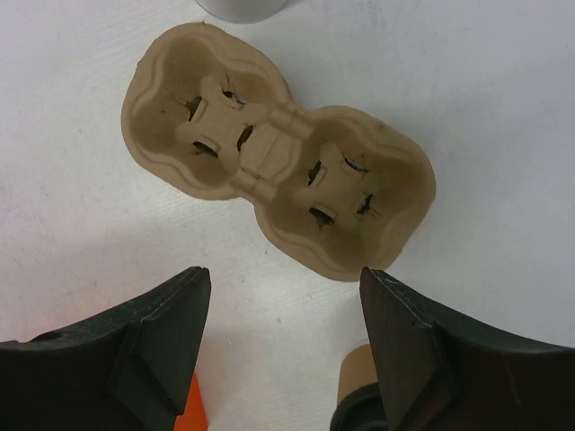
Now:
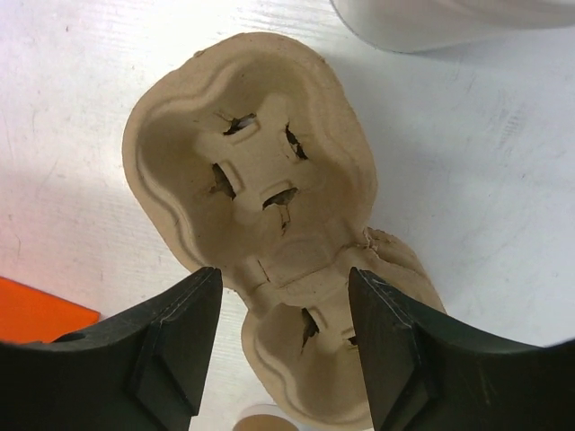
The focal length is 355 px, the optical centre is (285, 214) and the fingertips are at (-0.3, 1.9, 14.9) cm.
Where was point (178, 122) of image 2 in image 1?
[152, 117]
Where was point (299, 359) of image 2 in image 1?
[320, 234]
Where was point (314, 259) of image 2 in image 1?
[269, 137]
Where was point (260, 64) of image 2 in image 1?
[175, 50]
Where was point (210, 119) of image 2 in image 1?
[170, 106]
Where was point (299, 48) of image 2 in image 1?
[188, 25]
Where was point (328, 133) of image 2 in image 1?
[230, 58]
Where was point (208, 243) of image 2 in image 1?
[205, 177]
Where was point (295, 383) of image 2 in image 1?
[324, 250]
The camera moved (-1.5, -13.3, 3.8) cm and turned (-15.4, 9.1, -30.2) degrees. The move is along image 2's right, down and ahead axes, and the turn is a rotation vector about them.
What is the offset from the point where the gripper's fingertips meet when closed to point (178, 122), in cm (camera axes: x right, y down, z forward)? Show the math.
Same point in image 1: (152, 117)
Lens distortion: small
Corrected for the turn = (152, 117) rotated by (15.4, -9.1, 30.2) degrees = (172, -90)
Disparity in y = -90 - 122 = -212 px
Pixels from centre = -90 - 214 = -304 px
Depth = (focal length × move down - pixels from centre × move ahead) / disparity = (355 × (-13.3) - (-304) × 3.8) / (-212) = (-4721.5 - (-1155.2)) / (-212) = -3566.3 / (-212) = 16.8 cm
Right of the camera = (x - centre x) × depth / focal length = (178 - 285) × 16.8 / 355 = -5.1 cm
Down from the camera = (y - centre y) × depth / focal length = (122 - 214) × 16.8 / 355 = -4.4 cm
Offset = (right, down, depth) - fingertips = (-5.1, -4.4, 16.8) - (-0.3, 1.9, 14.9) = (-4.8, -6.3, 1.9) cm
If I closed now, would that point be between the fingertips? no
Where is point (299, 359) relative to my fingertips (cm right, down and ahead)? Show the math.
Same point in image 1: (320, 234)
Lens distortion: small
Corrected for the turn = (320, 234) rotated by (15.4, -9.1, 30.2) degrees = (276, 142)
Disparity in y = 142 - 359 = -217 px
Pixels from centre = 142 - 214 = -72 px
Depth = (focal length × move down - pixels from centre × move ahead) / disparity = (355 × (-13.3) - (-72) × 3.8) / (-217) = (-4721.5 - (-273.6)) / (-217) = -4447.9 / (-217) = 20.5 cm
Right of the camera = (x - centre x) × depth / focal length = (299 - 285) × 20.5 / 355 = 0.8 cm
Down from the camera = (y - centre y) × depth / focal length = (359 - 214) × 20.5 / 355 = 8.4 cm
Offset = (right, down, depth) - fingertips = (0.8, 8.4, 20.5) - (-0.3, 1.9, 14.9) = (1.1, 6.5, 5.6) cm
If I closed now, would that point be between the fingertips? no
